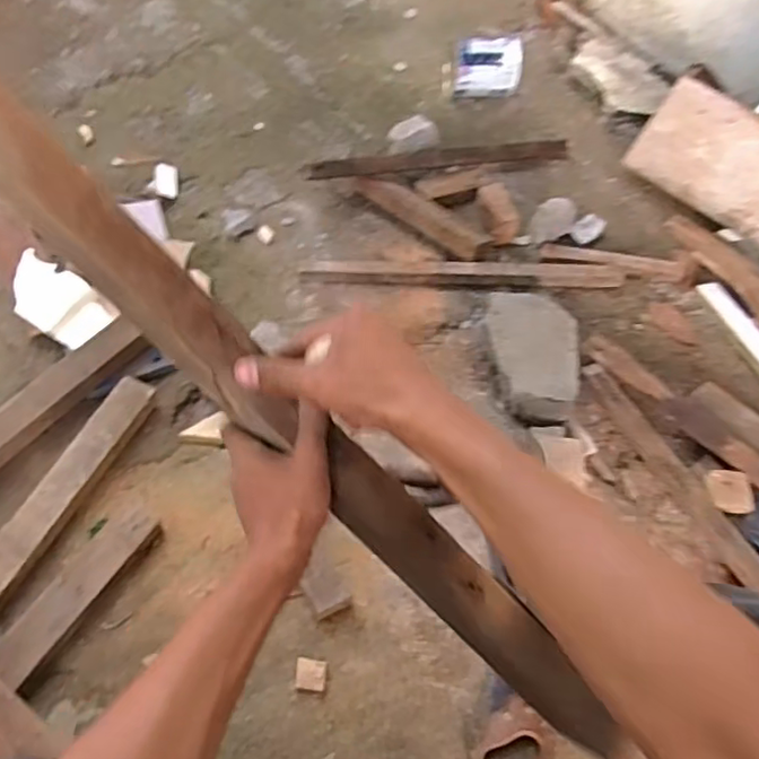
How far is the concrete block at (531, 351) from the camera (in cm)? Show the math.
Endpoints: (531, 293), (531, 425)
Real size ≈ 20.7 cm
Apparent size = 425 - 293 = 132 px
Focal length ≈ 710 px
Distance from the camera = focal length × real size / apparent size = 710 × 20.7 / 132 = 111.3 cm
